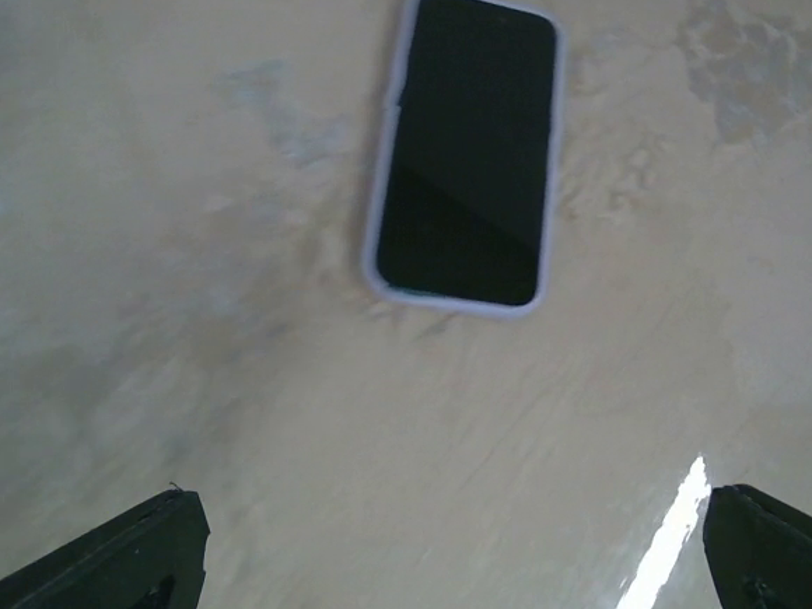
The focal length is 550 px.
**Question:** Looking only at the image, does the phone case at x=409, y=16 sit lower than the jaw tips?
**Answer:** no

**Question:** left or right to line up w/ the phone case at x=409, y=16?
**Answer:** left

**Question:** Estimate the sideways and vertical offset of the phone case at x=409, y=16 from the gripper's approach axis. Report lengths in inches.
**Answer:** left 0.8 in and up 3.7 in

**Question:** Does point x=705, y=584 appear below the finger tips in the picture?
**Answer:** yes

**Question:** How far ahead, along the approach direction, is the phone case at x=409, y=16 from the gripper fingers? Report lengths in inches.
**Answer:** around 8.7 in

